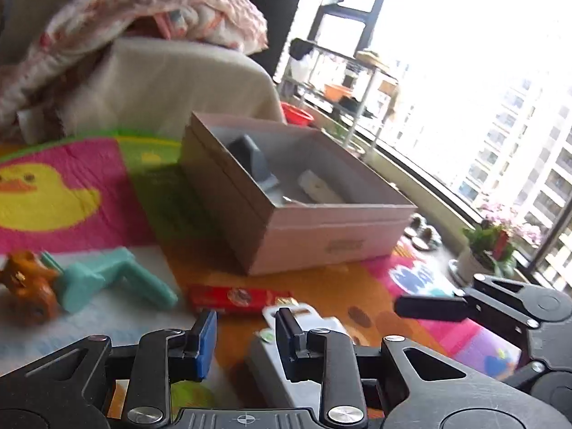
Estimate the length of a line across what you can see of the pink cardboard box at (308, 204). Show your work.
Physical size ≈ 22.9 cm
Edge pixels: (194, 188), (408, 219)
Size in the image = √((408 − 194)² + (219 − 188)²) = 216 px
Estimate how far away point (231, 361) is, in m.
0.20
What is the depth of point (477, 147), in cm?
188.0
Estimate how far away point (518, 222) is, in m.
1.27
